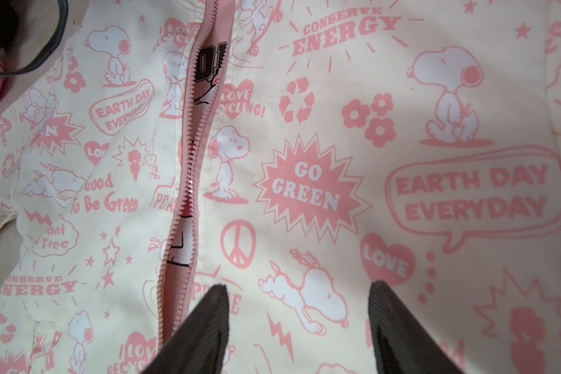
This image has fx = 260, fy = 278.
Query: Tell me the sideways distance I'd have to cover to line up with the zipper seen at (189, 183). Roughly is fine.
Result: Best guess: 8 centimetres left.
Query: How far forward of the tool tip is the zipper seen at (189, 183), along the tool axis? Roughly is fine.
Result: The zipper seen at (189, 183) is 11 centimetres ahead.
